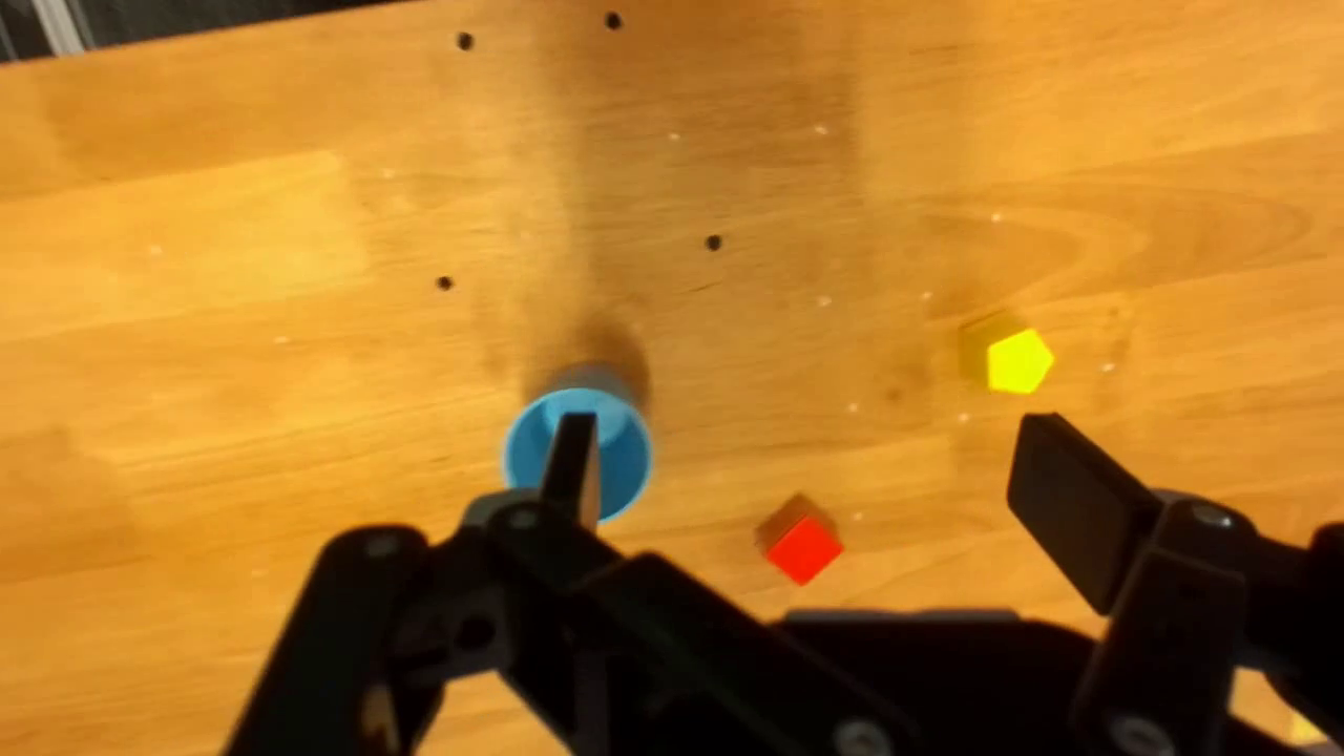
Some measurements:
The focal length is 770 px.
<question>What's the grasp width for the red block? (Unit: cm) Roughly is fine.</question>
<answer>5</answer>
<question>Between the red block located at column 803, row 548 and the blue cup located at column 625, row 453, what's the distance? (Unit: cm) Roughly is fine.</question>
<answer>15</answer>
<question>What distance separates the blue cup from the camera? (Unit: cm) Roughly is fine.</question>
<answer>47</answer>
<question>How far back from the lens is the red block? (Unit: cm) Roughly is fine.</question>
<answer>53</answer>
